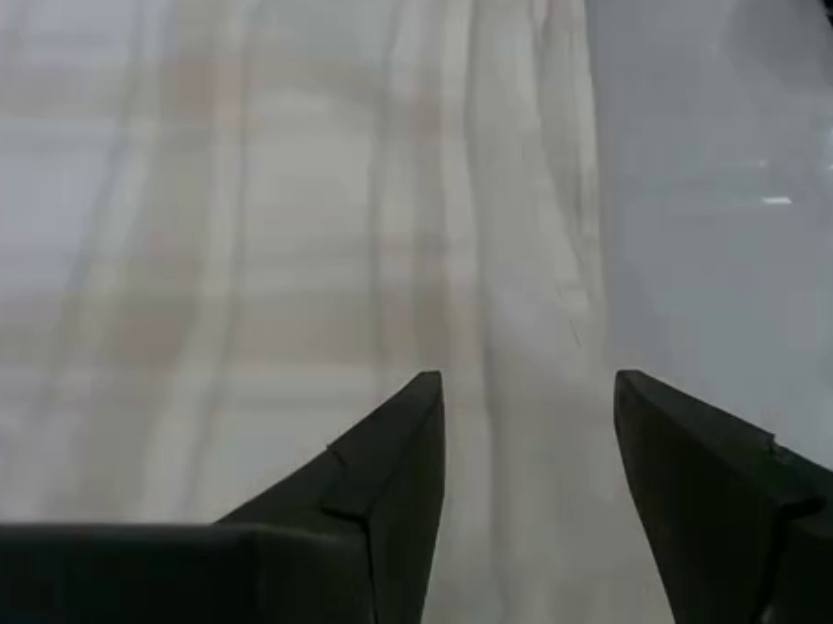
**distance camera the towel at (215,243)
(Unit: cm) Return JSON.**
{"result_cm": 17}

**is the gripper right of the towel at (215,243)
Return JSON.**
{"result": true}

